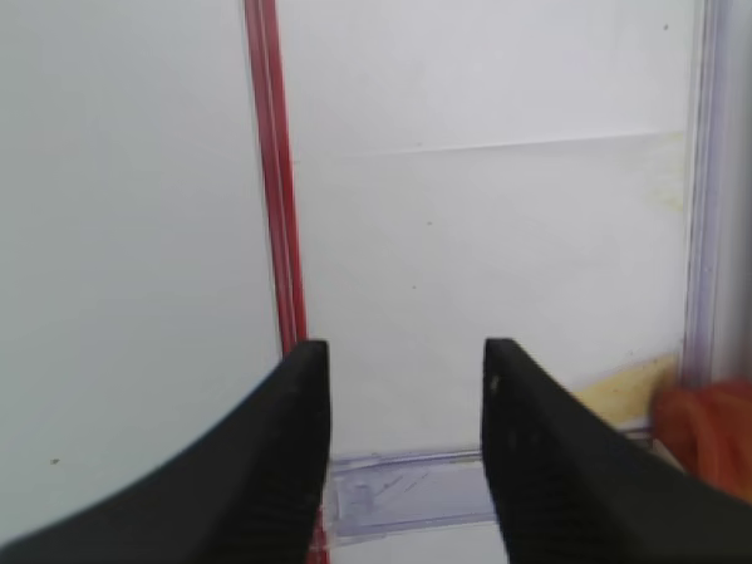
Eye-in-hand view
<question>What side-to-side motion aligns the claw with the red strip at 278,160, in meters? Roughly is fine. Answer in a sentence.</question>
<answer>The left/right displacement of the red strip at 278,160 relative to the tool tip is 0.05 m to the left.</answer>
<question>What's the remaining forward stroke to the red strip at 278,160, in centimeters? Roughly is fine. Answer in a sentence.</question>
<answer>Only counting the approach direction, the red strip at 278,160 is forward of the fingertip plane by 12 cm.</answer>
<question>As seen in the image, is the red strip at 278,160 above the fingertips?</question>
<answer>Yes.</answer>
